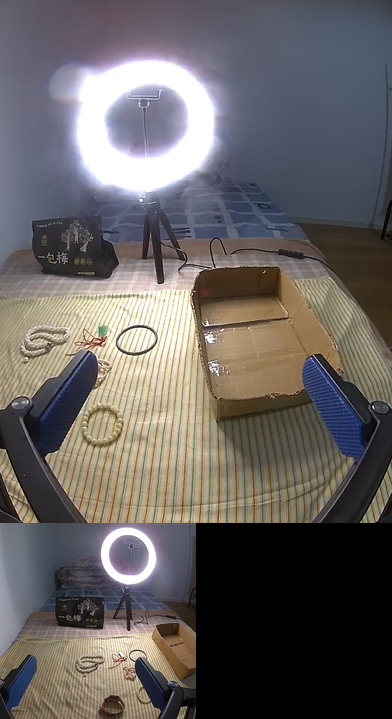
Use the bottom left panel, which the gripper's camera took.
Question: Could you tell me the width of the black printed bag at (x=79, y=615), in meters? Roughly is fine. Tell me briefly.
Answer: About 0.15 m across.

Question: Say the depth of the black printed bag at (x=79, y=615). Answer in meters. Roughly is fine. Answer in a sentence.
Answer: The black printed bag at (x=79, y=615) sits about 0.59 m away.

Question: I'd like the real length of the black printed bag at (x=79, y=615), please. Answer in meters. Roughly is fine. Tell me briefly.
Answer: close to 0.24 m

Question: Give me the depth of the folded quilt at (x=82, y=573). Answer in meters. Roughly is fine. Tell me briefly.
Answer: Roughly 1.23 m.

